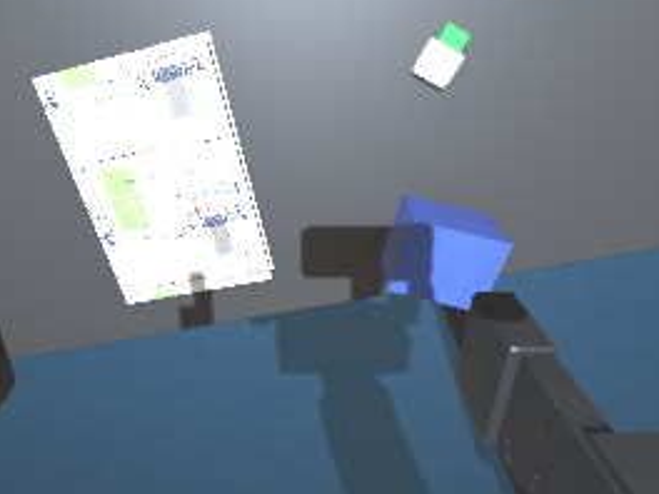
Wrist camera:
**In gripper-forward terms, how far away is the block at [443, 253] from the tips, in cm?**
roughly 19.0 cm

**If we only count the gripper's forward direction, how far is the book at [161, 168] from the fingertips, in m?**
roughly 0.242 m

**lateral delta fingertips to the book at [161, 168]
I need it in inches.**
left: 2.7 in

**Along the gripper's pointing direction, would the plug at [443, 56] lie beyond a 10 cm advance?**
yes

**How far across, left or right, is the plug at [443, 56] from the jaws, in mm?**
right: 113 mm

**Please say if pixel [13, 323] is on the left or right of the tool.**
left

